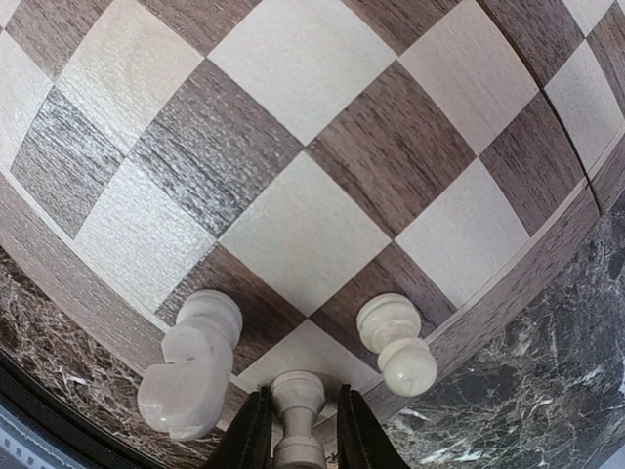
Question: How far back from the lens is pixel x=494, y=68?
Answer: Approximately 6.6 centimeters.

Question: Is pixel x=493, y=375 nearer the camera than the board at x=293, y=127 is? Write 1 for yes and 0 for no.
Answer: 0

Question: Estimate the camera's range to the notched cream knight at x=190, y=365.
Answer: Approximately 5.8 centimeters.

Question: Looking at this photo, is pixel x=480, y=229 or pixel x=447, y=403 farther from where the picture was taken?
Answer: Pixel x=447, y=403, by depth.

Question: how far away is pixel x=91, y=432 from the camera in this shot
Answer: Around 13.6 centimeters.

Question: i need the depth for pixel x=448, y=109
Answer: About 7.0 centimeters from the camera.

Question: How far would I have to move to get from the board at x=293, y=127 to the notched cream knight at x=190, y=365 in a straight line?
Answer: Estimated: 5.3 centimeters.

